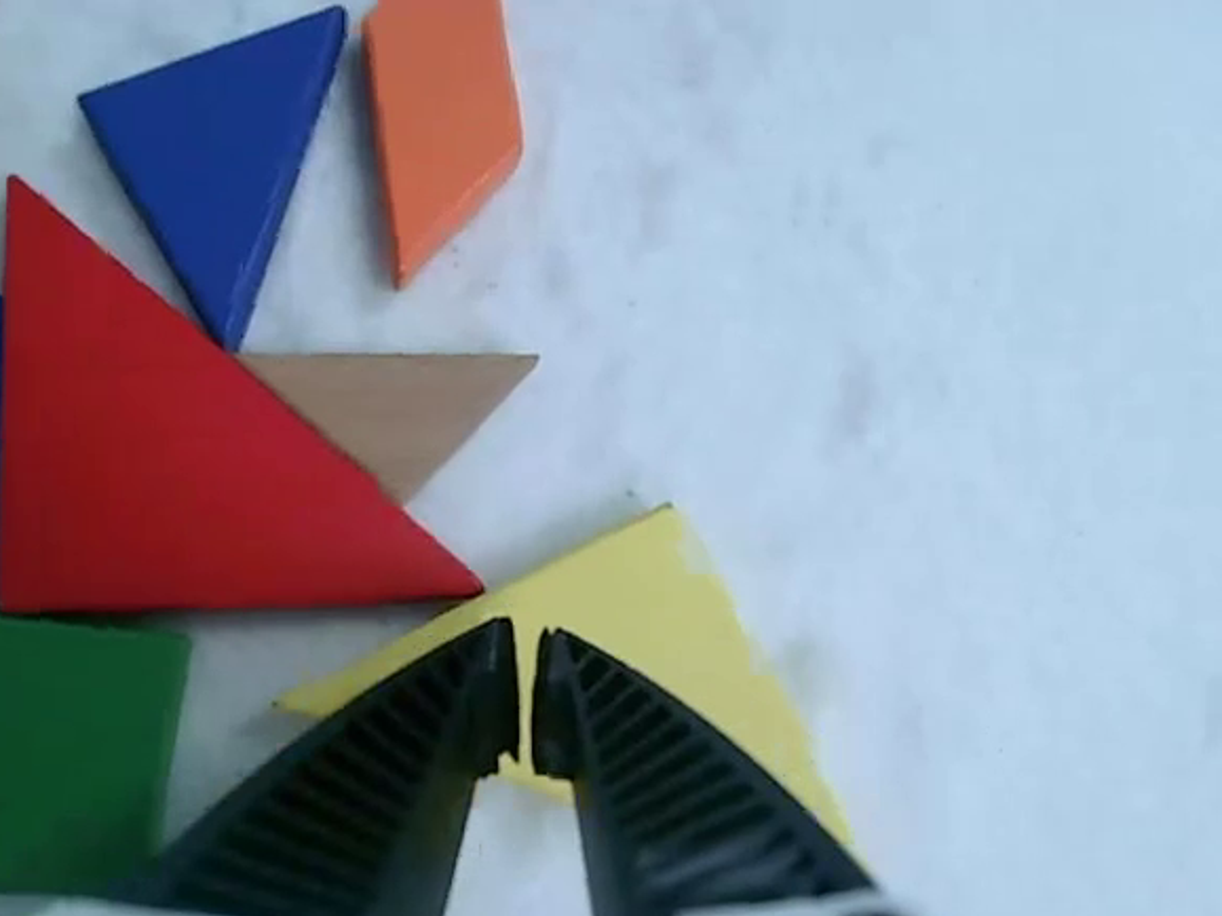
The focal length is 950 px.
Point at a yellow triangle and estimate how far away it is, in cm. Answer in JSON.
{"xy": [638, 592], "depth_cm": 15.7}
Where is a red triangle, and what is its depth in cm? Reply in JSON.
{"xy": [163, 484], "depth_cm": 13.8}
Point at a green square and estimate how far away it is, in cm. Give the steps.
Position in the image: (28, 729)
Edges: (10, 891), (41, 621)
Apparent size = sqrt((41 - 10)^2 + (891 - 621)^2) = 272 px
Physical size: about 3.5 cm
Depth = focal length * physical size / apparent size = 950 * 3.5 / 272 = 12.2 cm
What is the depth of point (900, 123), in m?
0.194
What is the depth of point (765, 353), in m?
0.176
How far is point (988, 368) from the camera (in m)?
0.186
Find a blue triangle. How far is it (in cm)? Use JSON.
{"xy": [201, 136], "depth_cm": 15.3}
